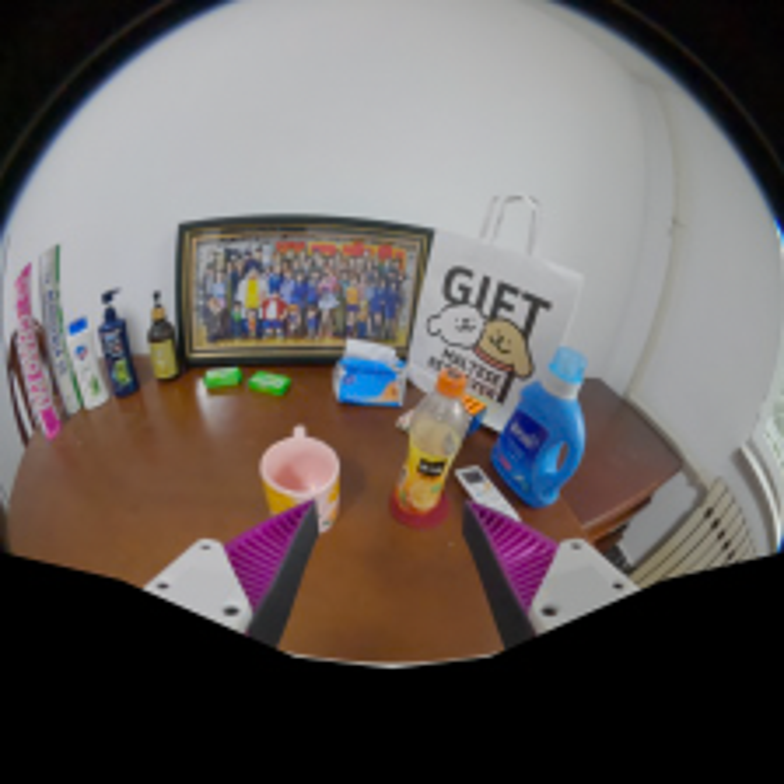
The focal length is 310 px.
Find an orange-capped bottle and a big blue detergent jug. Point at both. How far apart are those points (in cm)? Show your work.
Orange-capped bottle: at (439, 421), depth ≈ 32.3 cm
Big blue detergent jug: at (547, 421), depth ≈ 40.2 cm
Gap in the image plane ≈ 17.5 cm
Depth gap = 40.2 - 32.3 = 7.9 cm
Straight-line distance = √(gap in the image plane² + depth gap²) = √(17.5² + 7.9²) = 19.2 cm
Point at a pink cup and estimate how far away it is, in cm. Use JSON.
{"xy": [299, 470], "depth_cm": 39.7}
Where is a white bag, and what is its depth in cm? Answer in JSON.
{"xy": [498, 316], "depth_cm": 52.8}
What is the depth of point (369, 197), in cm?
63.2
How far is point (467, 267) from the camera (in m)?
0.541
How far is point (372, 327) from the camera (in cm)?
74.2
